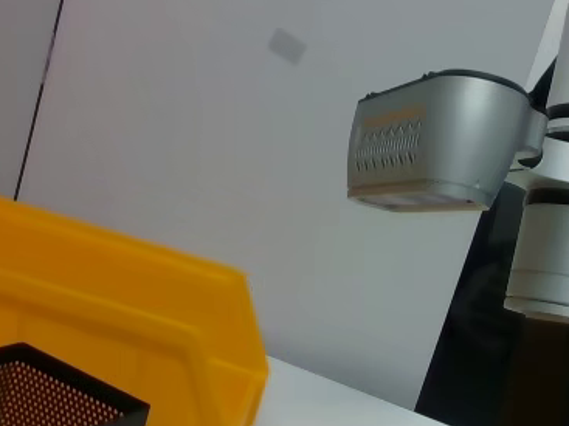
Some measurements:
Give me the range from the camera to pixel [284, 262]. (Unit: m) 0.839
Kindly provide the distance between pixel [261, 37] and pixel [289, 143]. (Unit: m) 0.091
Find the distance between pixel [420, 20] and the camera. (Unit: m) 0.786
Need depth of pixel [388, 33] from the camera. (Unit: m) 0.792
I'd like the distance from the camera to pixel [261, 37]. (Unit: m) 0.812
